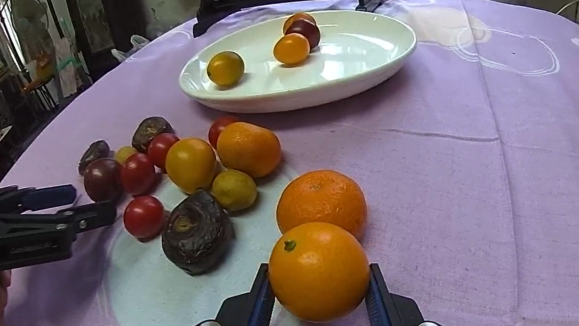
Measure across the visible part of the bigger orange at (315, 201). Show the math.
Real span: about 4.3 cm
Edge pixels: (279, 199), (367, 206)
Apparent span = sqrt((367 - 279)^2 + (206 - 199)^2) = 88 px
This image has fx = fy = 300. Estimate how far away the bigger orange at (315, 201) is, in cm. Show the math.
Distance = focal length * real span / apparent span = 300 * 4.3 / 88 = 14.7 cm
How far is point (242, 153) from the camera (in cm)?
18.3
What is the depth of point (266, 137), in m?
0.188
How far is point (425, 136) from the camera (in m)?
0.212
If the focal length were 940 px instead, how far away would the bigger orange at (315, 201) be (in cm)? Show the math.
Distance = focal length * real span / apparent span = 940 * 4.3 / 88 = 45.9 cm
